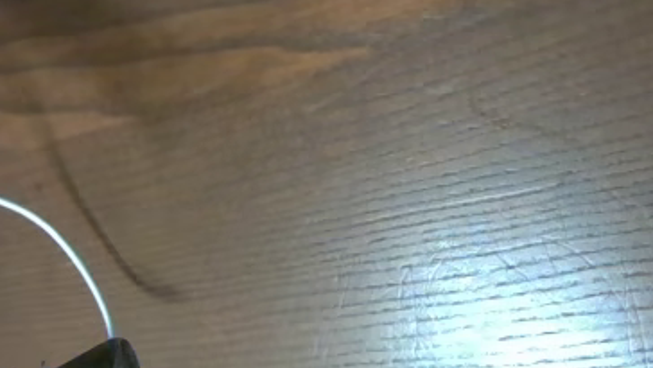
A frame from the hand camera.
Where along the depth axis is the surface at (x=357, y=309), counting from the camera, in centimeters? approx. 22.4 centimeters
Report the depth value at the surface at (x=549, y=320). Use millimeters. approx. 195 millimeters
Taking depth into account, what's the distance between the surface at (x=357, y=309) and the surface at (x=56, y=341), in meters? approx. 0.155 meters
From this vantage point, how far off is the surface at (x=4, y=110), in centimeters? approx. 26.8 centimeters
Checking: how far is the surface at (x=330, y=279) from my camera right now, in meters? approx. 0.226 meters
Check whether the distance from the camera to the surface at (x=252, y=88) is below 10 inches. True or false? true
